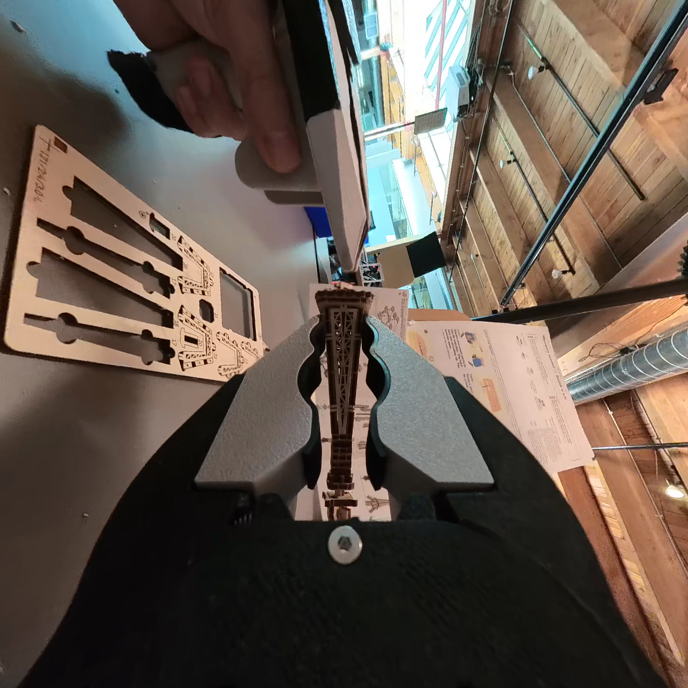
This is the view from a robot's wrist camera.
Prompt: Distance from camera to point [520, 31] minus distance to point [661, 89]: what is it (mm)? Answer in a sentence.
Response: The distance from the camera to point [520, 31] minus the distance to point [661, 89] comes out to 1750 millimeters.

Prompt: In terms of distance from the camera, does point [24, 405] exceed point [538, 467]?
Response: yes

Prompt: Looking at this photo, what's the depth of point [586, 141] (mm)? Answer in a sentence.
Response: From the viewpoint of this photo, point [586, 141] is 3277 millimeters away.

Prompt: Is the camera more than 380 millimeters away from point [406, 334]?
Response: yes

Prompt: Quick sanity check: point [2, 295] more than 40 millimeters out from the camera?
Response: yes

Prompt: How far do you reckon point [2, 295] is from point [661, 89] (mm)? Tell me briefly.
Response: From point [2, 295] to point [661, 89] it is 3794 millimeters.

